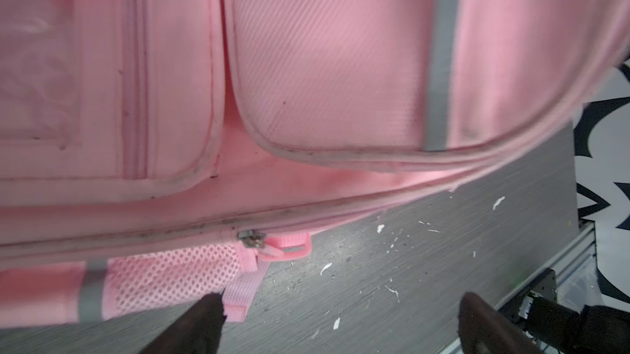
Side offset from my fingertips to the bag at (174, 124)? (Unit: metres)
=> Lining my fingers up with the bag at (174, 124) takes a sideways move of 0.076 m left.
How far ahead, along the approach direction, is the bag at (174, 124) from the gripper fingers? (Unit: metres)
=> Only counting the approach direction, the bag at (174, 124) is forward of the fingertip plane by 0.053 m.
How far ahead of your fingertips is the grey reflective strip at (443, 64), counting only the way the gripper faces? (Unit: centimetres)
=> For the fingertips to be even with the grey reflective strip at (443, 64), the arm must advance 3.2 cm.
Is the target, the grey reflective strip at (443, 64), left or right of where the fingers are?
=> The lateral correction needed for the grey reflective strip at (443, 64) is to the right.
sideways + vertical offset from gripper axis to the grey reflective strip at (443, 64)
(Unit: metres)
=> In the tool frame, pointing the fingers straight at the grey reflective strip at (443, 64) calls for a shift of 0.038 m right and 0.079 m up.
